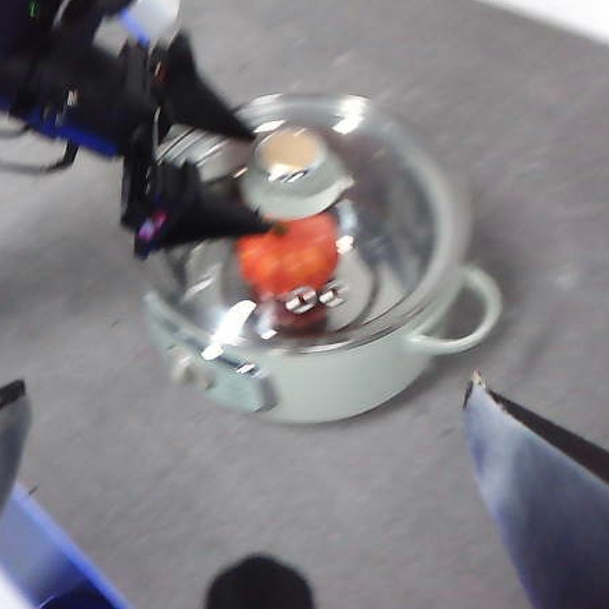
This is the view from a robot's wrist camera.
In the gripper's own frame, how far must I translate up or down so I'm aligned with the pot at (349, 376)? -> 0.138 m down
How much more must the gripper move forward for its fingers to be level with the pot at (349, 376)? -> 0.244 m
